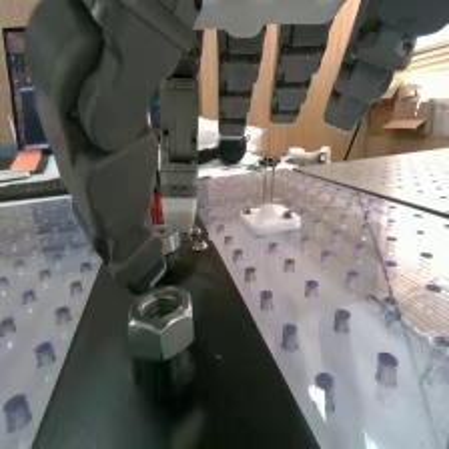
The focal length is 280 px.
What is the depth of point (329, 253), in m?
0.171
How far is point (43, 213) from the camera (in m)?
0.320
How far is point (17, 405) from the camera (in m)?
0.092
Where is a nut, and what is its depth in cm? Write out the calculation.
Location: (161, 321)
Opposite edges: (129, 324), (193, 324)
Size in the image = 193 - 129 = 64 px
Actual size ≈ 1.8 cm
Distance = focal length * actual size / size in the image = 280 * 1.8 / 64 = 7.9 cm
